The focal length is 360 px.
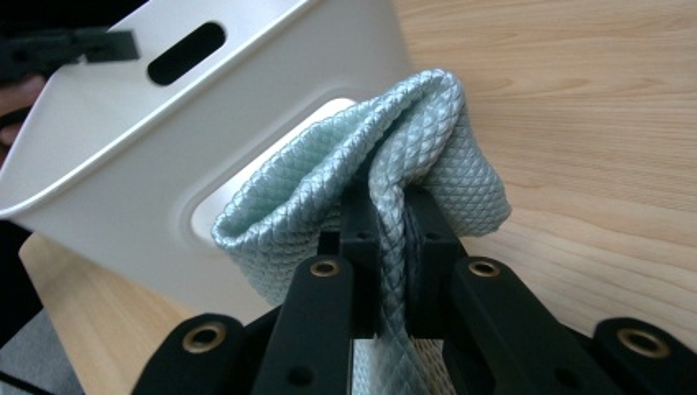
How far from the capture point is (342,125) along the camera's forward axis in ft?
0.334

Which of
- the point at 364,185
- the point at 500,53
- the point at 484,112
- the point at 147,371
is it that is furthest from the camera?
the point at 500,53

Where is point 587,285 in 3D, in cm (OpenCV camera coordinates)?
(11.1, 4.1, 16.4)

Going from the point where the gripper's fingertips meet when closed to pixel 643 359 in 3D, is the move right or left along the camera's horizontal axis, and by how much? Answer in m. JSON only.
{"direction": "right", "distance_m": 0.034}

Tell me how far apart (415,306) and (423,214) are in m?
0.022

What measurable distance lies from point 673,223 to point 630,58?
0.431 feet

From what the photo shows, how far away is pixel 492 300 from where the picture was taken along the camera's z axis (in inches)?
2.44

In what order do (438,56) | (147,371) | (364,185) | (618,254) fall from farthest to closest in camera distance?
(438,56), (618,254), (364,185), (147,371)

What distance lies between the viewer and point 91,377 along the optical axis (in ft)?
0.865

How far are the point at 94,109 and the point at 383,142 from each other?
0.283 m

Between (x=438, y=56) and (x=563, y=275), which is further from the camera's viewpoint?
(x=438, y=56)

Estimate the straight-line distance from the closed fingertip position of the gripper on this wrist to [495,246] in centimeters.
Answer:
11.2

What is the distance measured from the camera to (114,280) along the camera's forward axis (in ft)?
1.082

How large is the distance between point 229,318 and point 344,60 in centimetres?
13.3

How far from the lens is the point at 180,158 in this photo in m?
0.141

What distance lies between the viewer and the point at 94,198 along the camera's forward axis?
0.416 feet

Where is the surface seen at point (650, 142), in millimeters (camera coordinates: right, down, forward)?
(166, -30, 195)

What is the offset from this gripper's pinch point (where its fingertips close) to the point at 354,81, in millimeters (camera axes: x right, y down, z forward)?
(-6, -62, 59)

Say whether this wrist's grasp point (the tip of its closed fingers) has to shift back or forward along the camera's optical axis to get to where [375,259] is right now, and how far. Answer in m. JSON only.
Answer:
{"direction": "back", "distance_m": 0.034}

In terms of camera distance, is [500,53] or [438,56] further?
[438,56]

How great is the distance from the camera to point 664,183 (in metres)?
0.178

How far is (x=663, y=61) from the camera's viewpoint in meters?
0.224

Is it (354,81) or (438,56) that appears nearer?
(354,81)

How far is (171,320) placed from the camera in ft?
0.873

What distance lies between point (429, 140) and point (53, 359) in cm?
170.4

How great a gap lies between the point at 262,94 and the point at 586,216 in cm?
17.2

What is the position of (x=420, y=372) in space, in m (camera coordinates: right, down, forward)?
(0.016, 0.038, 0.078)
